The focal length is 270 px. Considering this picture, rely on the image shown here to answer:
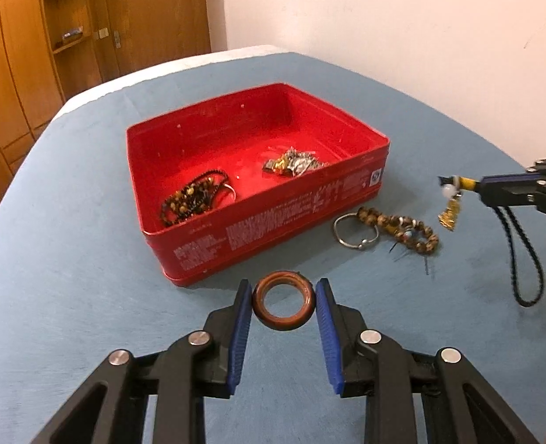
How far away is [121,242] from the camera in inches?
10.17

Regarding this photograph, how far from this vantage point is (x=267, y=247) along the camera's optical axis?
24.4 centimetres

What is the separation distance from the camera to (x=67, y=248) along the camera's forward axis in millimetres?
254

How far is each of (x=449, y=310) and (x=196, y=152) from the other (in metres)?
0.367

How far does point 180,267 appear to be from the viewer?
0.206 metres

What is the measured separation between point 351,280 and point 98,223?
0.291m

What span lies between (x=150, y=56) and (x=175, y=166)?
7.822 feet

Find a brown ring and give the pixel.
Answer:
(284, 299)

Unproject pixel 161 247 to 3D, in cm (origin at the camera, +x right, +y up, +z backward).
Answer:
(-8.2, -1.9, -18.5)

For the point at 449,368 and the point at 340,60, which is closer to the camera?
the point at 449,368

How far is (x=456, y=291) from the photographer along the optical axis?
0.197m

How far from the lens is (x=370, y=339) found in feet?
0.247

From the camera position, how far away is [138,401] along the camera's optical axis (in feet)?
0.198

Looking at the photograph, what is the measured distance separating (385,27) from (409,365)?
0.819m

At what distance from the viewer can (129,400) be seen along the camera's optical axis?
5.4 cm

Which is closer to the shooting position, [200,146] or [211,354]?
[211,354]

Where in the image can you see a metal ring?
(354, 230)

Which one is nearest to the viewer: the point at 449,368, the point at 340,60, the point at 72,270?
the point at 449,368

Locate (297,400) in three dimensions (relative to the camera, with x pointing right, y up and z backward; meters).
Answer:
(0.015, -0.120, -0.153)
